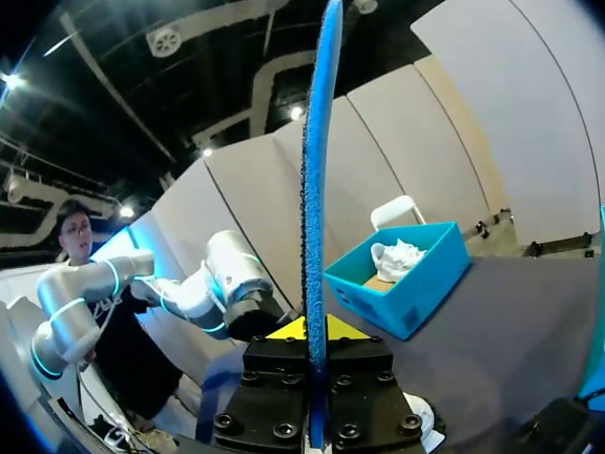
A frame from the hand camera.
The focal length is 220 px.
does the point at <402, 184> sit closer to the lens than the insole at <315, 177> does
Write 1 for yes and 0 for no. 0
Give the depth of the point at <181, 179> relative to the camera. Approximately 1.64 m
Is the camera more than 0.82 m away from the point at <200, 244>? Write 1 for yes and 0 for no. 1
Camera-to-point at <367, 172> range? Approximately 1.96 m
